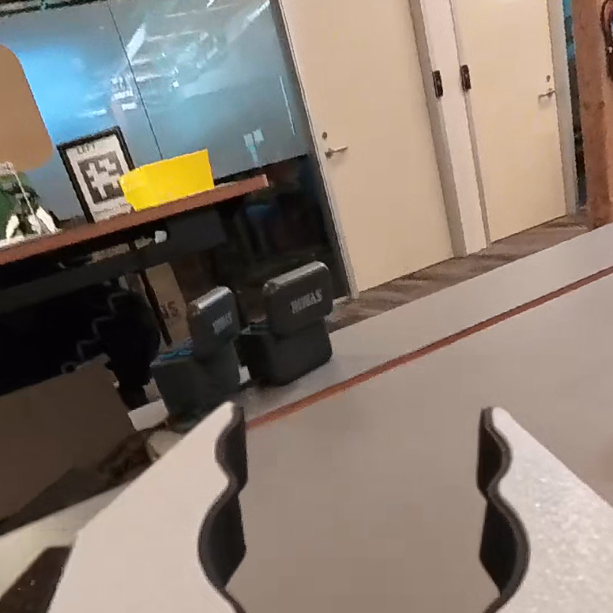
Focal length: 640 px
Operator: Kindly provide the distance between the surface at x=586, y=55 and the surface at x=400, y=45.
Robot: About 1.35 m
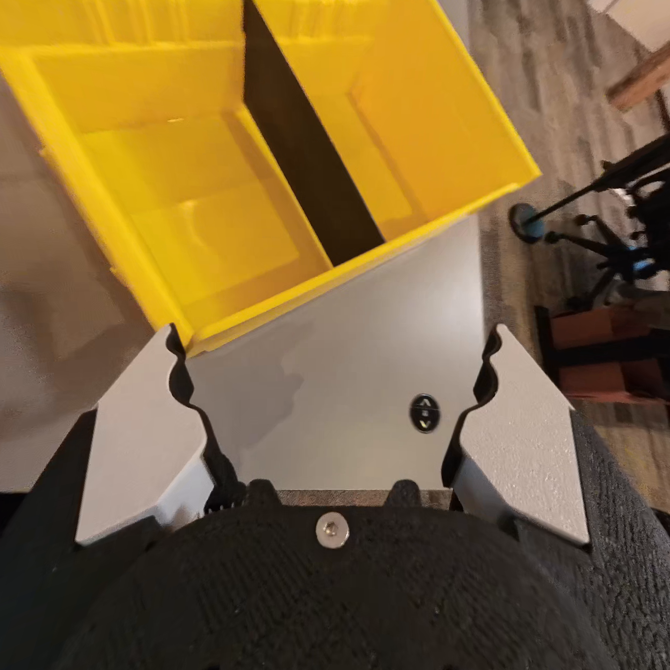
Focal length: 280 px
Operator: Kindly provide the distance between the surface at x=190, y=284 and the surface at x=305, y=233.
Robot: About 0.11 m
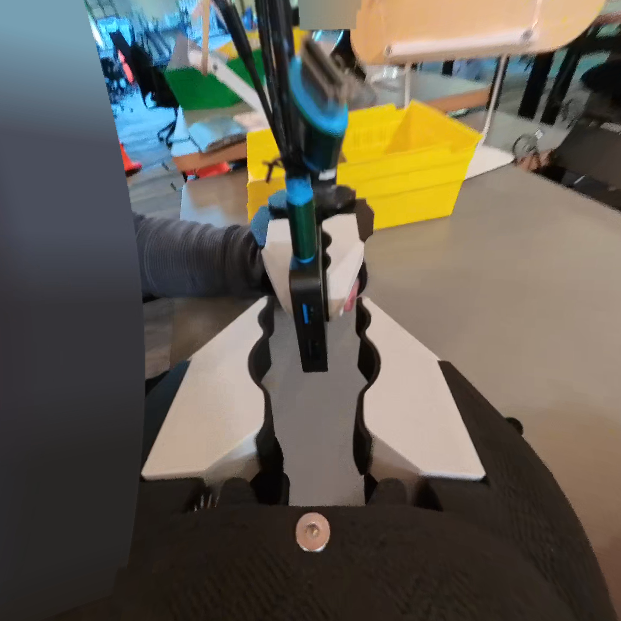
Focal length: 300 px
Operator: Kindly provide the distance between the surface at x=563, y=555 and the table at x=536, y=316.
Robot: About 0.30 m
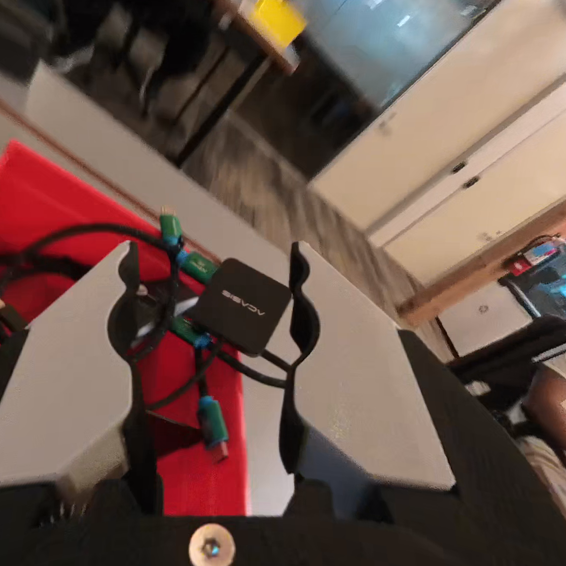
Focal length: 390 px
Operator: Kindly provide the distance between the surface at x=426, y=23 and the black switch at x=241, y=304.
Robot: About 4.08 m
